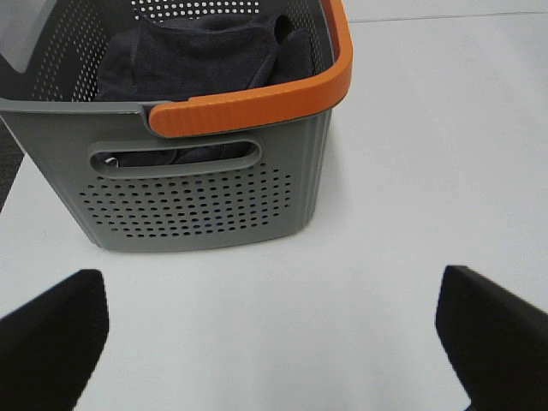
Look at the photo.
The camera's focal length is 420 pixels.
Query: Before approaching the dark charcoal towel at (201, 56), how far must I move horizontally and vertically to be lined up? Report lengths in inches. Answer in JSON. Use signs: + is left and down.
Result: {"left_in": 2.7, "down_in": -1.7}
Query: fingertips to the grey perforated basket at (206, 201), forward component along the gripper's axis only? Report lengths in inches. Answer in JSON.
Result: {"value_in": 8.6}
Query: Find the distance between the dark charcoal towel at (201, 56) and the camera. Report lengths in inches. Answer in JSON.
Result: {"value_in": 17.2}
